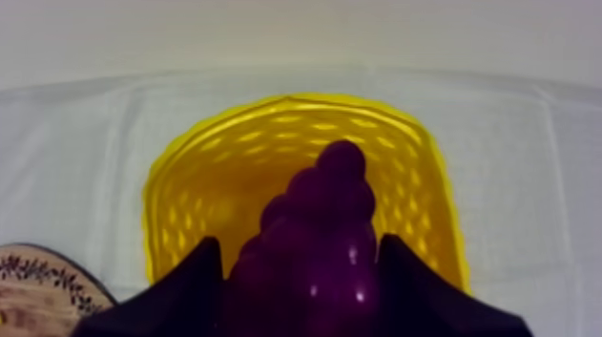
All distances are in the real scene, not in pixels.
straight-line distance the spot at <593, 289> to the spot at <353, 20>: 37.1 centimeters
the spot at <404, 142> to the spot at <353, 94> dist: 11.3 centimeters
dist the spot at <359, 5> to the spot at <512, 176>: 21.7 centimeters
